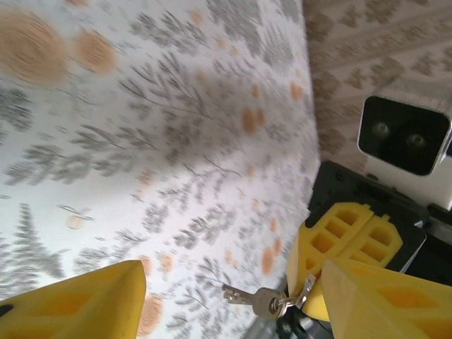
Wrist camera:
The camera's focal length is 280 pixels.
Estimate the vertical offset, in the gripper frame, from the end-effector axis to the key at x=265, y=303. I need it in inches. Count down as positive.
1.8
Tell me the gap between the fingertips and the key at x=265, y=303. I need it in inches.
2.1
